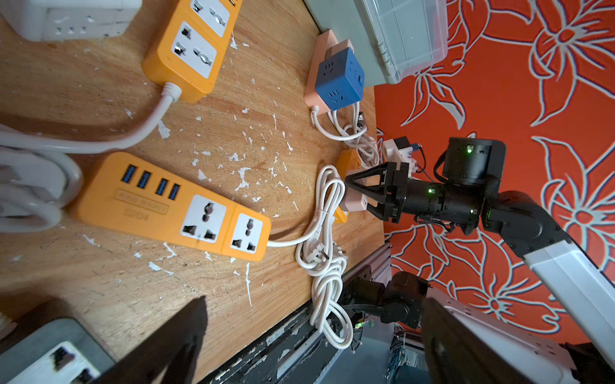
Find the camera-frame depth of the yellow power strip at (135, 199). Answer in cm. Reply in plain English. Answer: 16.1 cm, roughly.
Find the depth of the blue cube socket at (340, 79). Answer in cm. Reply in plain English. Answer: 32.8 cm, roughly.
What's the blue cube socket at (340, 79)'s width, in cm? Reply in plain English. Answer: 8.3 cm, roughly.
